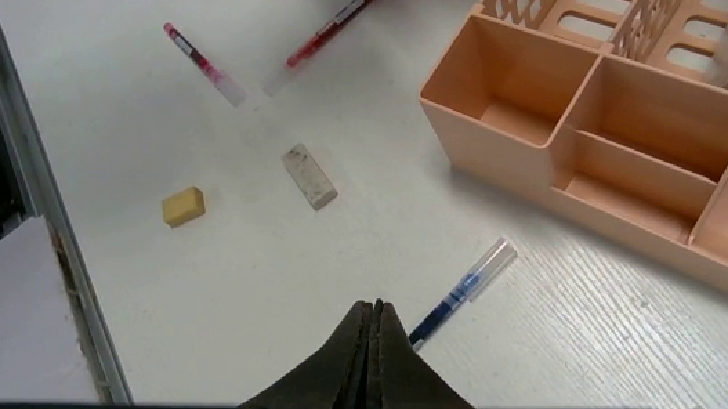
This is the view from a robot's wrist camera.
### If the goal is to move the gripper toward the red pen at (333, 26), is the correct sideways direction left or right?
Left.

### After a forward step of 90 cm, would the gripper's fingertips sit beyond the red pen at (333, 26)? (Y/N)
Y.

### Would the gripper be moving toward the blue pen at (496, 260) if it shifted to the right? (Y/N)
Y.

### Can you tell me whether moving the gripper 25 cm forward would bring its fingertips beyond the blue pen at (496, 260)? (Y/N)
Y.

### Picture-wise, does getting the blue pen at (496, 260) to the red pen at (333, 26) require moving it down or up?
Up.

